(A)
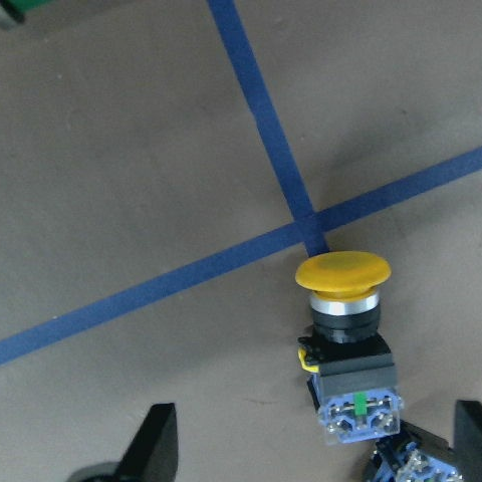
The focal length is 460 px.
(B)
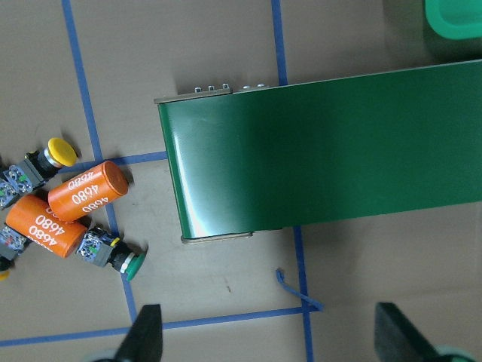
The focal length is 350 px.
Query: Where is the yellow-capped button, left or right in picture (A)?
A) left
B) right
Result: B)
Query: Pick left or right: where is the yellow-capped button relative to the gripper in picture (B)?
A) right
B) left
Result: B)
